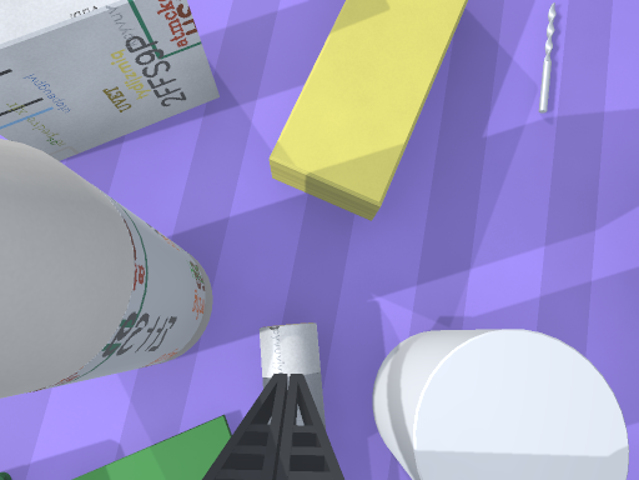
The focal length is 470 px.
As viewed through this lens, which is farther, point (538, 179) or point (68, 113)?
point (538, 179)

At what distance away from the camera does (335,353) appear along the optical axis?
0.600ft

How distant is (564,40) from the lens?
0.213m

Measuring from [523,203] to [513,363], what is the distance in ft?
0.324

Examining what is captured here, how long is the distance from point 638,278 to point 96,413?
0.218m

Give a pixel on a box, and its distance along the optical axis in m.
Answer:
(96, 70), 0.153 m

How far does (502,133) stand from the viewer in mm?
203

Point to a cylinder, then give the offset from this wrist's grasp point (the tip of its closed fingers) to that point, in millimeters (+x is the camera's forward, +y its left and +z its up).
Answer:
(498, 409), offset (-28, -53, 2)

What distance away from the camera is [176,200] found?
7.55 inches

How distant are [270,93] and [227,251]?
70 millimetres

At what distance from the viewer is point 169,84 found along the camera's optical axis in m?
0.177

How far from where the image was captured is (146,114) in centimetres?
18.8

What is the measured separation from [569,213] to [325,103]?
111mm

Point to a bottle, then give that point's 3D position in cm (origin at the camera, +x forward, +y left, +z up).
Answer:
(85, 280), at (7.9, 3.9, -0.7)

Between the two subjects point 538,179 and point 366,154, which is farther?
point 538,179

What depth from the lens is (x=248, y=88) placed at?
0.202 meters

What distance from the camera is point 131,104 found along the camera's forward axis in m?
0.178

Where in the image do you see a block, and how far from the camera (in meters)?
(365, 100), 0.177 meters

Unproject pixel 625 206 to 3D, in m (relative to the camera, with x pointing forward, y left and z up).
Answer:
(0.199, -0.128, 0.014)

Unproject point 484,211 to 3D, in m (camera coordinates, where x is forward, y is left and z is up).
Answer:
(0.196, -0.068, 0.012)

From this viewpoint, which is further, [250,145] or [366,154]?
[250,145]
